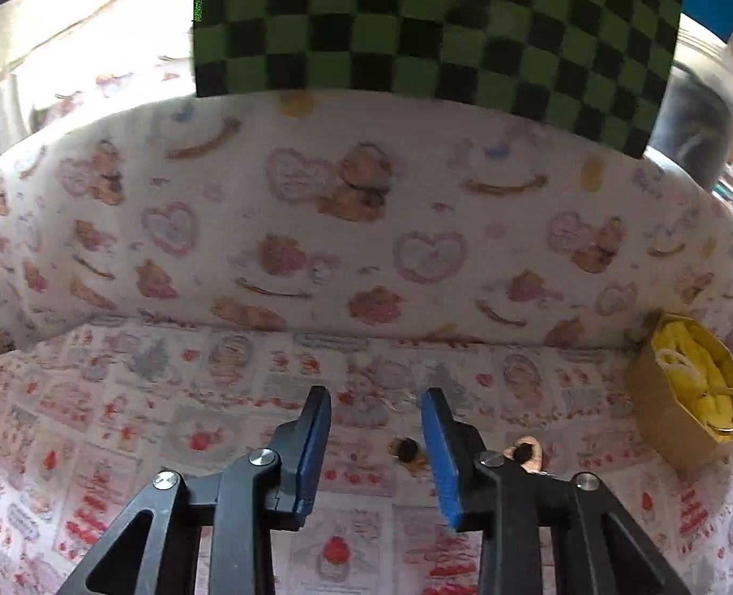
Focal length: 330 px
Q: In the actual world, the point at (x=546, y=68) is how far from the point at (x=472, y=439)?
[a] 235 mm
[b] 120 mm
[c] 459 mm
[d] 896 mm
A: [b]
Q: Report the depth difference of the point at (x=384, y=157) with respect to the point at (x=241, y=91).
[a] 23 mm
[b] 38 mm
[c] 14 mm
[d] 9 mm
A: [b]
Q: Using depth, how far is the point at (x=316, y=365) from the point at (x=223, y=73)?
[a] 248 mm
[b] 147 mm
[c] 88 mm
A: [b]
Q: What's the depth of the point at (x=316, y=365) in this frame?
[a] 91 mm
[b] 177 mm
[c] 47 mm
A: [b]
Q: What distance separates the point at (x=546, y=68) from the camera?
[a] 75 mm
[b] 50 mm
[c] 113 mm
A: [a]
Q: Where along the depth axis is the point at (x=223, y=73), counting from the camera?
[a] 40 mm
[b] 81 mm
[c] 20 mm
A: [b]
Q: How far away does the point at (x=256, y=511) sit from the point where this was shot?
[a] 32 mm
[b] 57 mm
A: [b]
